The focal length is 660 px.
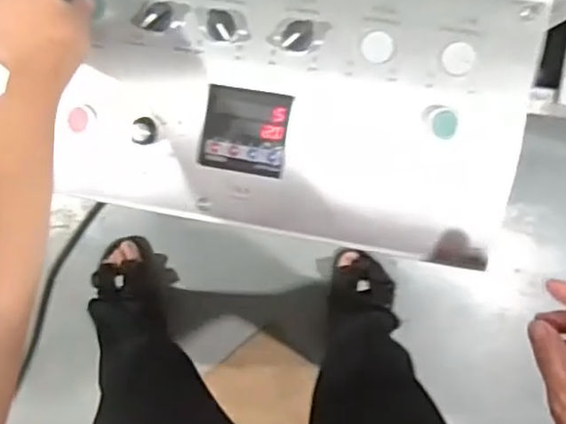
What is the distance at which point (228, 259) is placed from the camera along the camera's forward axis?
1.274m

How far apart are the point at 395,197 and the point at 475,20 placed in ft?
0.521

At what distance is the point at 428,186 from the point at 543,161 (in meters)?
0.821

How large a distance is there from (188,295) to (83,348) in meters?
0.233

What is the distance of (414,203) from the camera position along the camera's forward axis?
0.595m

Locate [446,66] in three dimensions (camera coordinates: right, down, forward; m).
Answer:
(0.129, -0.120, 0.561)

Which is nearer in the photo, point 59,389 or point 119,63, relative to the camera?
point 119,63

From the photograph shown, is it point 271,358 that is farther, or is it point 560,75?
point 271,358

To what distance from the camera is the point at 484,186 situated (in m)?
0.585

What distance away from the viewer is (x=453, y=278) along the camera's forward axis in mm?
1225

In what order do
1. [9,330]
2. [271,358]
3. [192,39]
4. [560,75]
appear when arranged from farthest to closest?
[271,358]
[560,75]
[192,39]
[9,330]

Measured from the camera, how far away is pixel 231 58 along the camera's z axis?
1.844ft

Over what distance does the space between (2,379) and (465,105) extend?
42.6 cm

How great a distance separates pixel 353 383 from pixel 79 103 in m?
0.414

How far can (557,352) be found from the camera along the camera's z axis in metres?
0.469

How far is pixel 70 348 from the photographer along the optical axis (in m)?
1.267

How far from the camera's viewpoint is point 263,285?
4.174ft

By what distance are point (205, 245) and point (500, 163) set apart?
77.4 centimetres

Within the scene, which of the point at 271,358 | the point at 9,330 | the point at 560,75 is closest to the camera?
the point at 9,330

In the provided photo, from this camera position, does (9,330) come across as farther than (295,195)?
No

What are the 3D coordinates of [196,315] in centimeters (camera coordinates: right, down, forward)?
(-17.3, 19.8, 127.2)

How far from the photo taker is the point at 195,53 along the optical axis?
1.848 ft

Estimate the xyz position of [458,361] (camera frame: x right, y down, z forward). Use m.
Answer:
(0.294, 0.258, 1.230)
